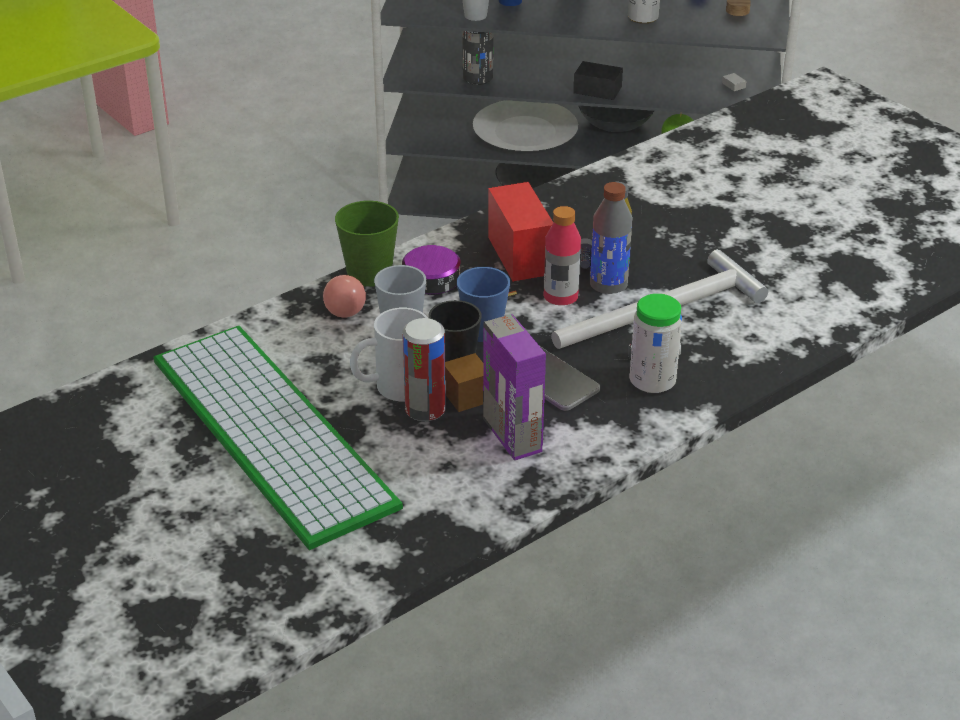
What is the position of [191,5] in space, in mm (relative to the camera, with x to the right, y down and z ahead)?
(-822, -1010, 4563)

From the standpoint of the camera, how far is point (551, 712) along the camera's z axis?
2.545m

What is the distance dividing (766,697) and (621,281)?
0.752m

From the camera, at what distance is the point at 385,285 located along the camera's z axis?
2.191 metres

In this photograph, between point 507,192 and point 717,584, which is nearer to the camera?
point 507,192

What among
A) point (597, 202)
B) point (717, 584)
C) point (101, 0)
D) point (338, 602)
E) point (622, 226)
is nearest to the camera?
point (338, 602)

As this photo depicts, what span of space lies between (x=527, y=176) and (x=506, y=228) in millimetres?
1515

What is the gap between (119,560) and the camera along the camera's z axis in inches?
74.12

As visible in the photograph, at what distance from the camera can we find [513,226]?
229.2 cm

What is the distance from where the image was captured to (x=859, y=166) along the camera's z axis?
2.594 m

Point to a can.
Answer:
[435,267]

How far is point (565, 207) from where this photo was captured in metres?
2.231

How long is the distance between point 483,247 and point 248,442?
0.554 meters

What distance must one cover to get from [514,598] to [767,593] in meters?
0.435

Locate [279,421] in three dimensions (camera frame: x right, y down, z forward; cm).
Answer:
(-25.8, 7.9, 205.7)

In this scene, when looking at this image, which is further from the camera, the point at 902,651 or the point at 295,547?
the point at 902,651

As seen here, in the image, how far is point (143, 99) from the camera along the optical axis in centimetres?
393.6

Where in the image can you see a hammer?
(683, 293)

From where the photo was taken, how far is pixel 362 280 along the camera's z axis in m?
2.317
